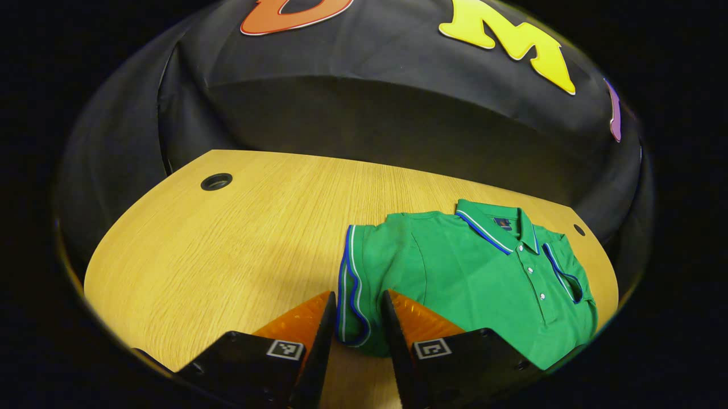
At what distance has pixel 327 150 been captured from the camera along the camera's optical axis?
0.309m

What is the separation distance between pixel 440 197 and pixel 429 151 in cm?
9.5

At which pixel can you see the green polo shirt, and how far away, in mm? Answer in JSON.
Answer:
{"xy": [478, 272], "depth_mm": 159}

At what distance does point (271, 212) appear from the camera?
0.207m

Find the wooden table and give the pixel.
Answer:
[239,238]

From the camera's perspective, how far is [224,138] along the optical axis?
0.286 metres

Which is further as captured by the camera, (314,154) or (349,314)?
(314,154)

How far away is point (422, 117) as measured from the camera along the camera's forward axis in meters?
0.239

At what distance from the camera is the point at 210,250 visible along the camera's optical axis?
14.9cm

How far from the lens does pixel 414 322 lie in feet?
0.277

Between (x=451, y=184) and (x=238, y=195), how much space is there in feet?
1.167

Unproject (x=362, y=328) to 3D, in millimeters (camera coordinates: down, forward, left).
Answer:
(104, 110, 0)

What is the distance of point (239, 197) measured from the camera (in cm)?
21.5

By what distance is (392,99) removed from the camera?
221mm

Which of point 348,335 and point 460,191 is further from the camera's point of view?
point 460,191

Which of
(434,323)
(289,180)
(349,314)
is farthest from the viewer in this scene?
(289,180)

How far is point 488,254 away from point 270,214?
278 millimetres

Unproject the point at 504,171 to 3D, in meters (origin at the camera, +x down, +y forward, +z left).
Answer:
(-0.087, 0.291, -0.301)

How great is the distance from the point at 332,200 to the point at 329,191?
22 mm
